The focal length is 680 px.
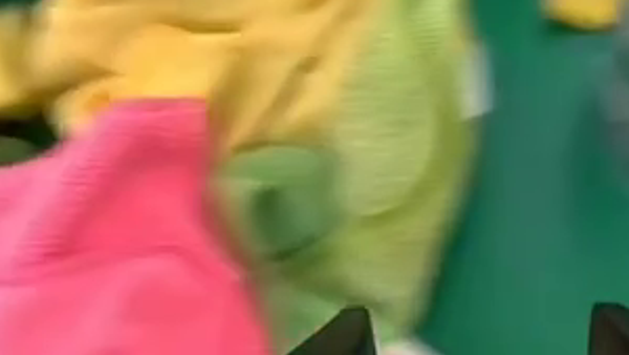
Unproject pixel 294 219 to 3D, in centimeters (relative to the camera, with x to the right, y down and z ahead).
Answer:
(-0.7, 1.6, 25.9)

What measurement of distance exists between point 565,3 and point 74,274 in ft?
0.786

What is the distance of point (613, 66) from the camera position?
0.252 metres

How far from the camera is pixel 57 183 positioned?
8.81 inches

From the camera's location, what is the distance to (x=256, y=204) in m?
0.244

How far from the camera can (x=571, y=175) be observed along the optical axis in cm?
29.4

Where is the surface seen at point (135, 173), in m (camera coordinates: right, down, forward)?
(-0.057, -0.001, 0.232)

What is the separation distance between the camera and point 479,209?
0.298 meters

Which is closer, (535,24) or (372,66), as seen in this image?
(372,66)

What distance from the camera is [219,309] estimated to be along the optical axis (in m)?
0.232

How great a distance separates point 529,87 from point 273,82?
121 mm

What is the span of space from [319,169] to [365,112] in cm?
3.2

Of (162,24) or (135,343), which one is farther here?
(162,24)

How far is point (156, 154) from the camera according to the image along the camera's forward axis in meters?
0.236

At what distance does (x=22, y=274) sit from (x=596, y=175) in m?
0.227

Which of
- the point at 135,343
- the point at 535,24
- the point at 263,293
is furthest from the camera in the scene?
the point at 535,24

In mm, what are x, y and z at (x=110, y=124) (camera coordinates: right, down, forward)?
(-64, -16, 229)

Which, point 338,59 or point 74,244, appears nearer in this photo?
point 74,244

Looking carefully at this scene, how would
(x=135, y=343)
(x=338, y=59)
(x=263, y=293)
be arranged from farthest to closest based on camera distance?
(x=338, y=59) > (x=263, y=293) > (x=135, y=343)

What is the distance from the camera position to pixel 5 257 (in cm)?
21.6

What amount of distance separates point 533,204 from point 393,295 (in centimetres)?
8.8

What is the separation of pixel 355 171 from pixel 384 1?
0.200 ft

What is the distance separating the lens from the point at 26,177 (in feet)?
0.750
